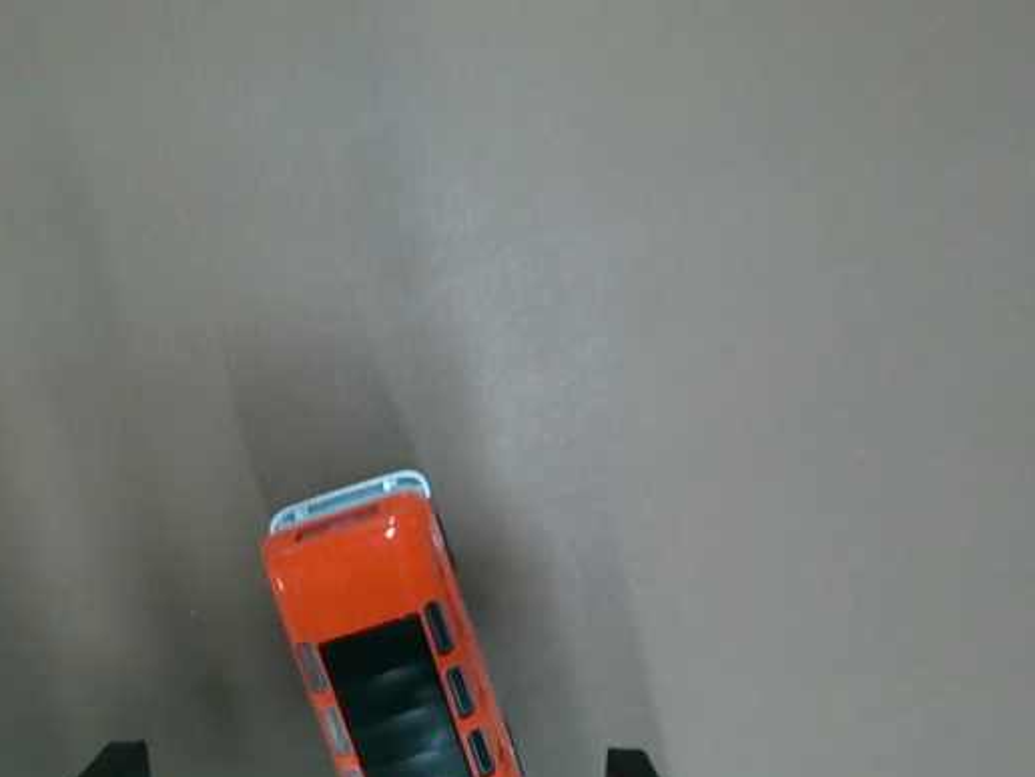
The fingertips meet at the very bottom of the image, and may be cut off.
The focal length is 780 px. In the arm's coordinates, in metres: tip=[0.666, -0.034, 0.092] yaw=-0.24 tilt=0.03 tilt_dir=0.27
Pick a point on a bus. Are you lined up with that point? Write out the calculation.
Bus: pixel (402, 705)
Going straight down, the gripper lands at: (388, 699)
Offset right in the picture: about 0.003 m
Offset up in the picture: about -0.001 m
Picture right, in the arm's axes = (cos(yaw), sin(yaw)) = (cos(-0.24), sin(-0.24)) = (0.971, -0.238)
Picture up, in the arm's axes = (-sin(yaw), cos(yaw)) = (0.238, 0.971)
Move = offset right * picture right + offset up * picture up = 0.003 * (0.971, -0.238) + (-0.001) * (0.238, 0.971) = (0.003, -0.002) m
Goal = tip + move = (0.666, -0.034) + (0.003, -0.002) = (0.669, -0.036) m
Length of the move = sqrt(0.003^2 + (-0.002)^2) = 0.004 m
Lined up (within 0.02 m)? 0.004 < 0.02, so yes
